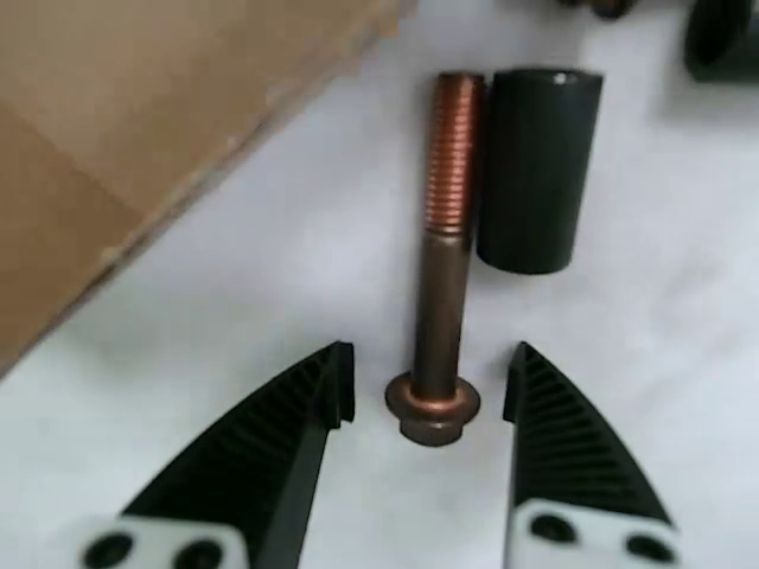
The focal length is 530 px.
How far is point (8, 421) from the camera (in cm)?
14.2
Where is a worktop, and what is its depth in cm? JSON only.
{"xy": [664, 298], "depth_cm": 12.7}
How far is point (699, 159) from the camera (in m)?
0.114
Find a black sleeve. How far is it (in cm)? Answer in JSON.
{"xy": [540, 166], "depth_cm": 10.3}
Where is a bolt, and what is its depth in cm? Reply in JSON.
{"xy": [439, 298], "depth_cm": 12.1}
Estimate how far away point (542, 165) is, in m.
0.103
